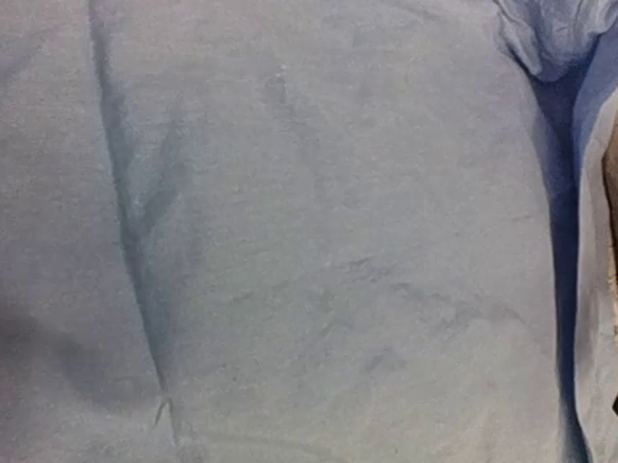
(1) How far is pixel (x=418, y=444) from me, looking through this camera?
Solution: 21.4 centimetres.
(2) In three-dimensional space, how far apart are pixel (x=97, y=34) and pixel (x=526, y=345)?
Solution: 28.1 centimetres.
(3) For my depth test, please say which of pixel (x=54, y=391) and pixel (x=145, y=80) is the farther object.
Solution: Pixel (x=145, y=80).
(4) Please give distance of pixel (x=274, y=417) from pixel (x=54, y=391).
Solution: 7.9 centimetres.
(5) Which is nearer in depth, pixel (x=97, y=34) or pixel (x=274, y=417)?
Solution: Pixel (x=97, y=34).
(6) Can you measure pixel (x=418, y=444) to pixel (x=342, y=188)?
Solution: 12.4 centimetres.
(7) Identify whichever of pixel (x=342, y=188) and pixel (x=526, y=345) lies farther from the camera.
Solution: Pixel (x=526, y=345).
